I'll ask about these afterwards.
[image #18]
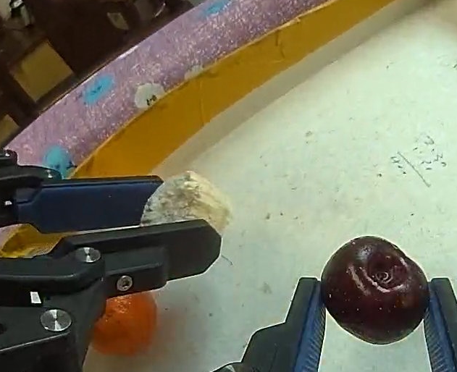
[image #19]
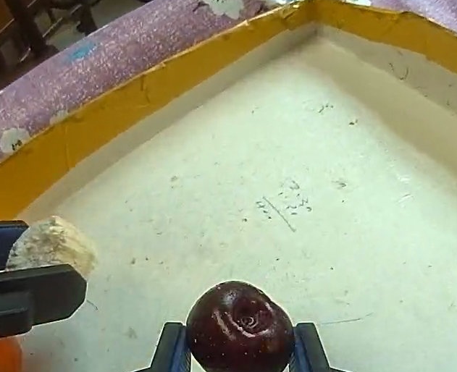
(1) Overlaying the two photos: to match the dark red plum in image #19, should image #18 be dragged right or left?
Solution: Left
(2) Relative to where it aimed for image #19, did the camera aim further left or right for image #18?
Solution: Left
